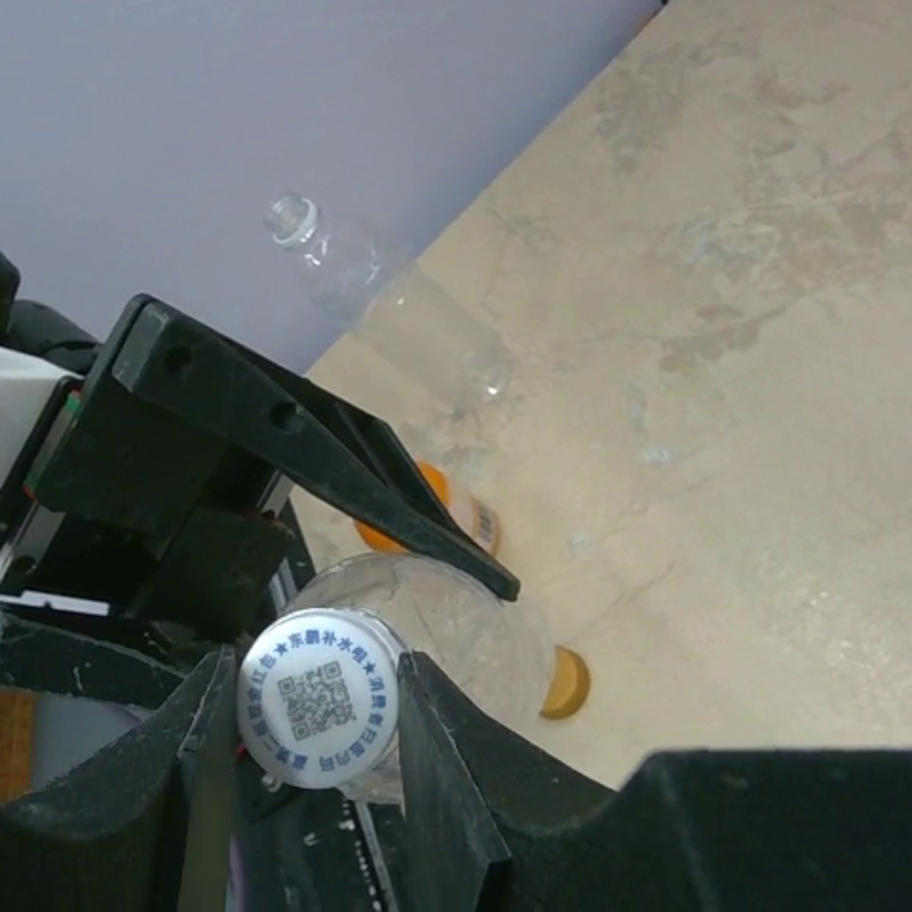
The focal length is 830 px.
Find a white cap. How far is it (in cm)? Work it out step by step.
Pixel: (316, 702)
Edges: (312, 788), (323, 609)
Apparent span = √((323 - 312)² + (788 - 609)²) = 179 px
Physical span ≈ 2.8 cm
Distance = focal length · physical span / apparent span = 830 · 2.8 / 179 = 13.0 cm
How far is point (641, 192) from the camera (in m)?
0.583
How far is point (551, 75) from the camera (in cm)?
69.0
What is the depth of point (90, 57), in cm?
59.7
